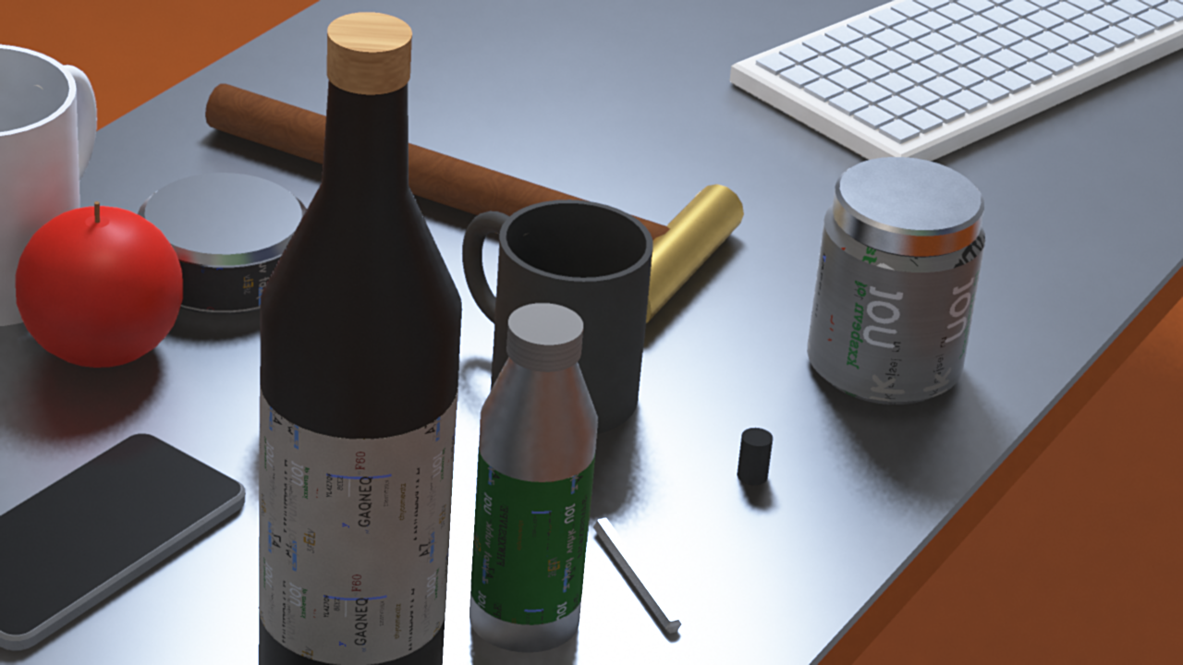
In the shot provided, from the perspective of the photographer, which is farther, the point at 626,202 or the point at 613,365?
the point at 626,202

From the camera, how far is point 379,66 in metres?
1.004

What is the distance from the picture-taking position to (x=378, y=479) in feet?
3.533

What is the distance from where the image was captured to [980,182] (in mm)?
1556

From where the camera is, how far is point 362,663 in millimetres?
1126

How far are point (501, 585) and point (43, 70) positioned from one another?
38.3cm

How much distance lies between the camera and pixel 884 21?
65.75 inches

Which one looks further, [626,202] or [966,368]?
[626,202]

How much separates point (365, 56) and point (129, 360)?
0.382 metres

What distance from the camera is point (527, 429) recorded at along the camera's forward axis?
44.94 inches

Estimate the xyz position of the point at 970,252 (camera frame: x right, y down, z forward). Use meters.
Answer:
(0.178, -0.037, 1.338)

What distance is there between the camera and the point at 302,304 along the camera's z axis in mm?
1047

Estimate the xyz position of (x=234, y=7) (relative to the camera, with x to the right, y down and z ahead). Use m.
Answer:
(-0.369, -0.335, 2.950)

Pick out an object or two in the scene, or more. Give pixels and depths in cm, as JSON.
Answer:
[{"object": "bottle", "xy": [533, 487], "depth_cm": 115.3}, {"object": "mug", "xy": [38, 152], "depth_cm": 133.6}]

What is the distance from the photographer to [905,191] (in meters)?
1.345

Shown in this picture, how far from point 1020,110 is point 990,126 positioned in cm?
2.6

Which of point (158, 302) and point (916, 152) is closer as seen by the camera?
point (158, 302)

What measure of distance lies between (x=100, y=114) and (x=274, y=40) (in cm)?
115.2
